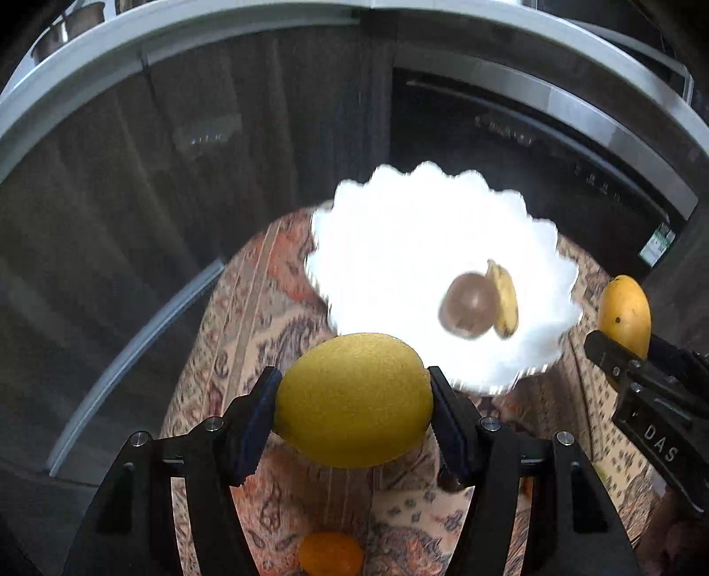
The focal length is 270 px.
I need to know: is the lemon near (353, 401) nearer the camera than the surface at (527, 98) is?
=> yes
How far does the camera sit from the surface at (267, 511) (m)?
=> 0.169 m
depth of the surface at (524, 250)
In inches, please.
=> 11.0 in
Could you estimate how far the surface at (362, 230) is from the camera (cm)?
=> 29.7 cm
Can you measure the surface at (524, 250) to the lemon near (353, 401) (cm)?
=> 30.2 cm
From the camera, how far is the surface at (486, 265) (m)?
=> 0.298 m
